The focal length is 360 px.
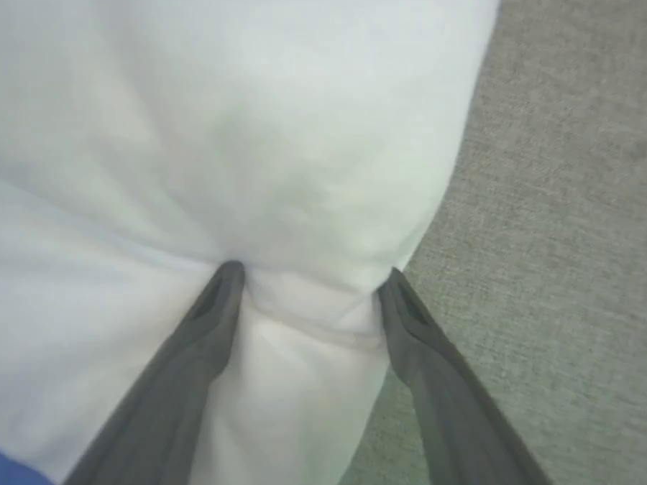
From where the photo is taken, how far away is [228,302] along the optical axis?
8.8 cm

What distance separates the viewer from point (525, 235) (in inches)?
3.81

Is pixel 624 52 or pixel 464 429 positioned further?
pixel 624 52

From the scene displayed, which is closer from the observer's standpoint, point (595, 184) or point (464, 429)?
point (464, 429)

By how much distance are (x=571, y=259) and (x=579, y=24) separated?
6.9 cm

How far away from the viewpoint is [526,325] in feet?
0.310

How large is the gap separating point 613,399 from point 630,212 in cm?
4.9

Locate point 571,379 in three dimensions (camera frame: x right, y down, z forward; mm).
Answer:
(63, 35, 94)

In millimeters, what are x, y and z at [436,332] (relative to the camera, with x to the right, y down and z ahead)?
(25, 20, 82)

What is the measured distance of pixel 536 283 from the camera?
0.096 metres

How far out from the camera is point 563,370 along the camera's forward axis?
94 mm

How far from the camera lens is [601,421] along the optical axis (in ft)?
0.306

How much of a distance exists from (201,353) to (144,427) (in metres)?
0.019

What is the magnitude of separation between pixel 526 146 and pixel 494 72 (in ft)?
0.074

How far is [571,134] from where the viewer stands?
10.1cm

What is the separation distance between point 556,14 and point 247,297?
0.122 metres

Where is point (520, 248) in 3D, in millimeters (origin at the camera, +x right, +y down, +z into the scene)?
(51, 2, 96)

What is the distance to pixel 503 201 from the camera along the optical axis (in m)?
0.097

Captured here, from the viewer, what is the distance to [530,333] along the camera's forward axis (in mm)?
94

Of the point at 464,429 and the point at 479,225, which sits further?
the point at 479,225
